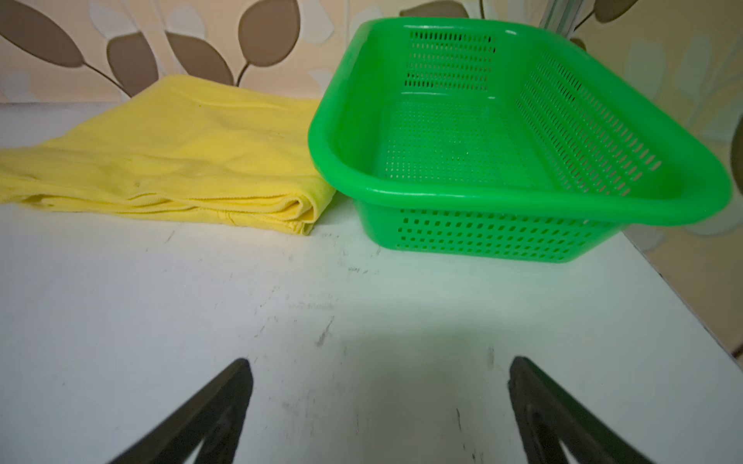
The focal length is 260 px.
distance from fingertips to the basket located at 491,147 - 312 mm
